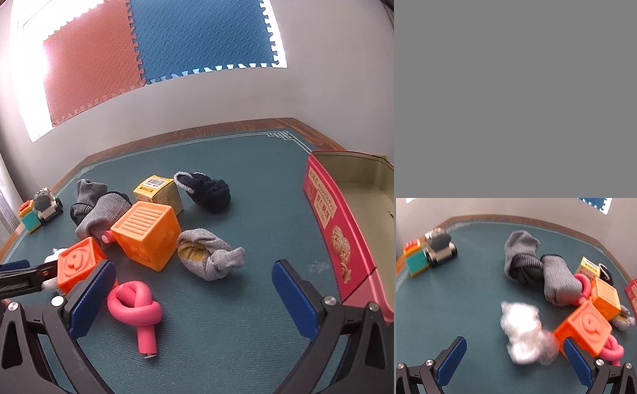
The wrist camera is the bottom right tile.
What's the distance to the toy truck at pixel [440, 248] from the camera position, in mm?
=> It's about 188 mm away.
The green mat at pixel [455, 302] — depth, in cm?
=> Depth: 16.3 cm.
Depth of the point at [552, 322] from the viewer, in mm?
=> The camera is 166 mm from the point at [552, 322].
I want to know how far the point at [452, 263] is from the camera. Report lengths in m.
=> Around 0.222 m.
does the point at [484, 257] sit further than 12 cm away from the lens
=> yes
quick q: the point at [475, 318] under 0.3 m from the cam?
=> yes
